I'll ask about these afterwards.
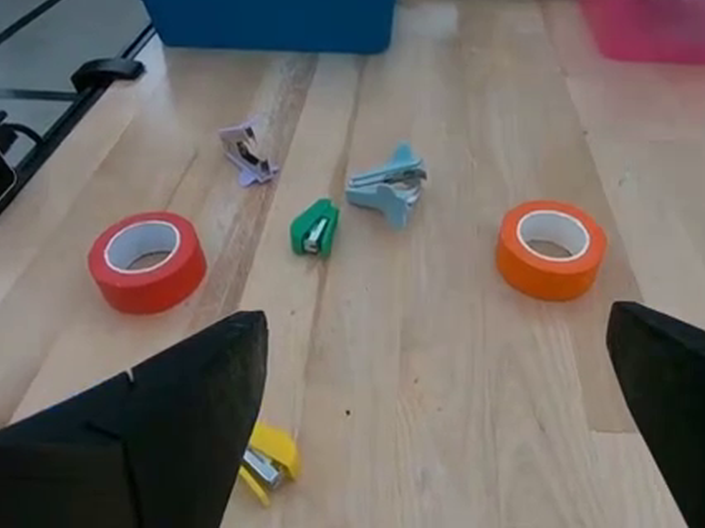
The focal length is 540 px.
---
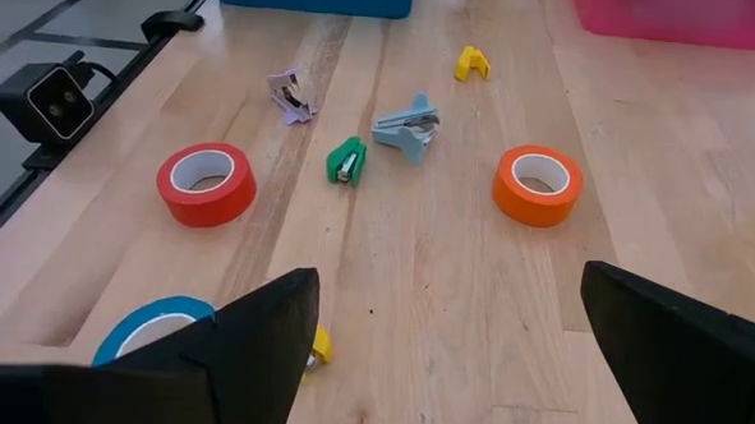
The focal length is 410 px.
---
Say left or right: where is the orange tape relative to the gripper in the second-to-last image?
right
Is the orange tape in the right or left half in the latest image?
right
